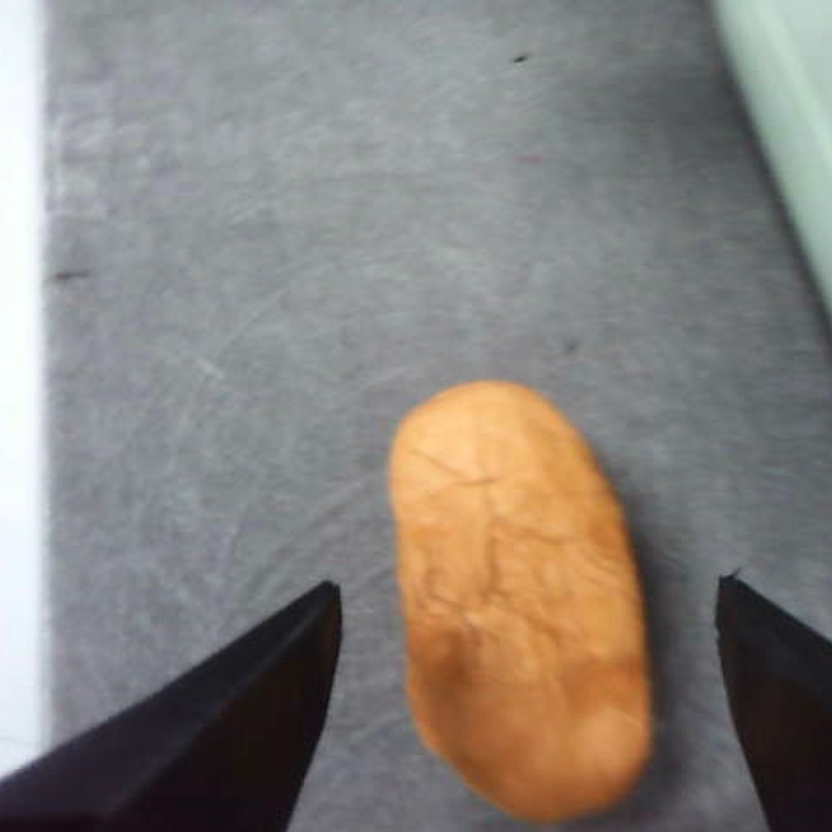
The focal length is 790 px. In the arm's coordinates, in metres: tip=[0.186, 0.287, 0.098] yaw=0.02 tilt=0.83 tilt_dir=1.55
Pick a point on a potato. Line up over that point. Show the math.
Potato: pixel (518, 596)
Spot straight below the gripper: (525, 635)
Gap right in the image ≈ -0.002 m
Gap up in the image ≈ 0.007 m
Image right, in the arm's axes = (cos(yaw), sin(yaw)) = (cos(0.02), sin(0.02)) = (1.000, 0.020)
Image up, in the arm's axes = (-sin(yaw), cos(yaw)) = (-0.020, 1.000)
Move = gap right · image right + gap up · image up = -0.002 · (1.000, 0.020) + 0.007 · (-0.020, 1.000) = (-0.002, 0.007) m
New position = tip + move = (0.186, 0.287) + (-0.002, 0.007) = (0.184, 0.294) m
Length of the move = √((-0.002)² + 0.007²) = 0.007 m
Lined up before moving (within 0.02 m)? 0.007 < 0.02, so yes
